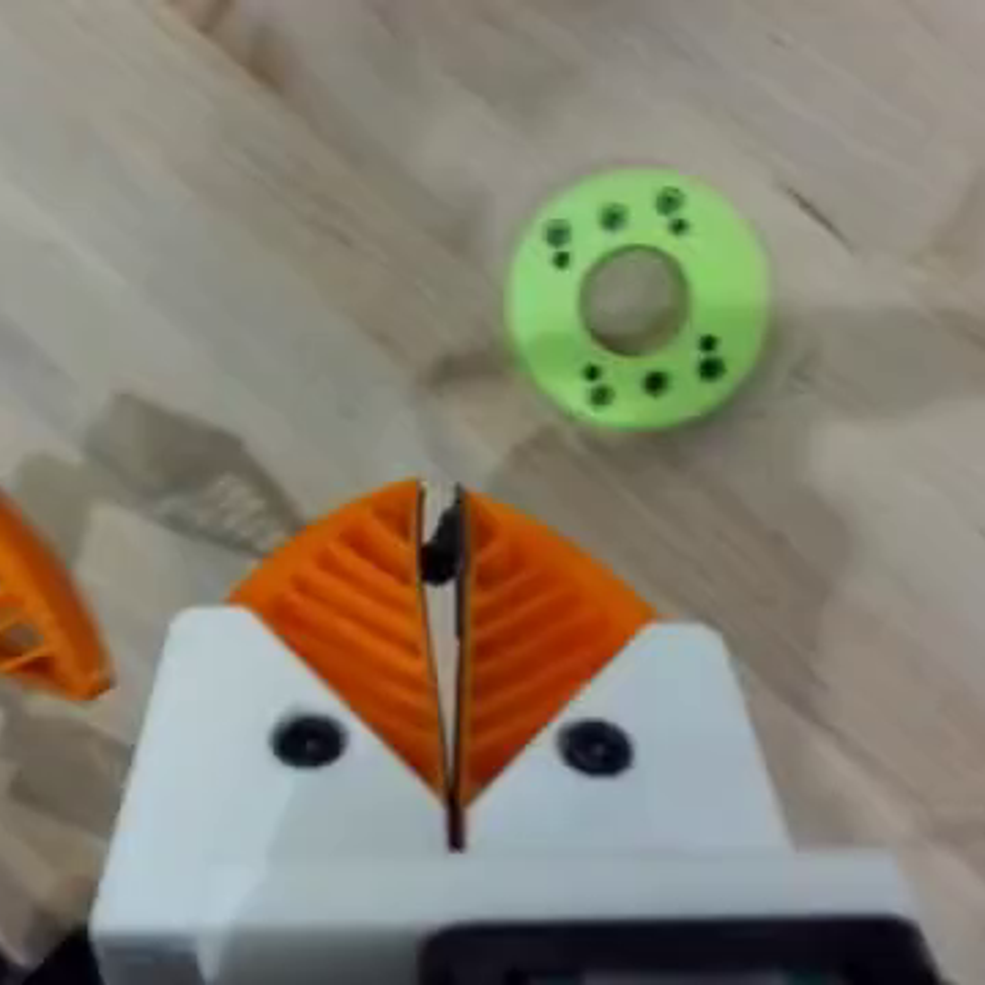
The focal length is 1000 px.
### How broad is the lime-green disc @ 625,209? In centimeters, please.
8.7 centimeters

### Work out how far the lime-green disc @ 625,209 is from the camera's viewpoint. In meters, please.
0.340 meters

